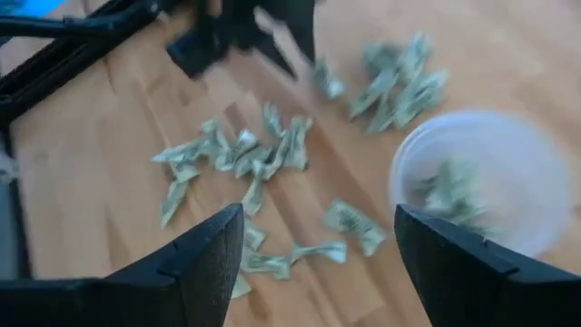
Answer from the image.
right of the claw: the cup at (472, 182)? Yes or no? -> Yes
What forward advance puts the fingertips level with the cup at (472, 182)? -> ~15.3 cm
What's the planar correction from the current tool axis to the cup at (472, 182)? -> Right by 15.2 cm; down by 5.5 cm
